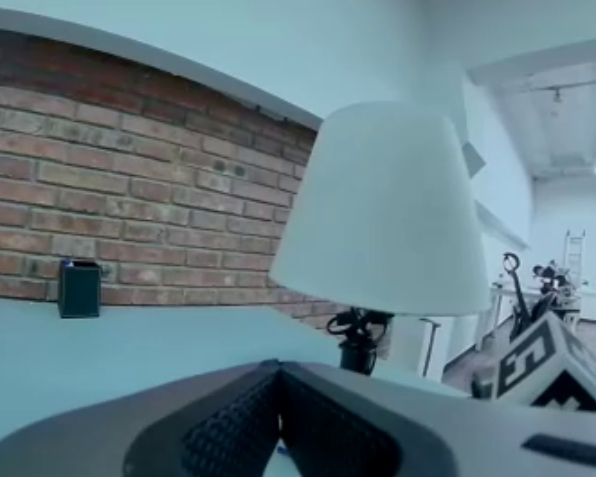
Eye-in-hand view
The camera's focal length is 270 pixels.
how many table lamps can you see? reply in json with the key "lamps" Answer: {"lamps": 1}
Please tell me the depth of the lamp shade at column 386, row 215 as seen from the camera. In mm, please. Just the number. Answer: 195
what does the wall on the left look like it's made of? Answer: reddish brick
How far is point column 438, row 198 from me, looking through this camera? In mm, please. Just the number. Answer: 196
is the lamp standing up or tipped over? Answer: standing upright
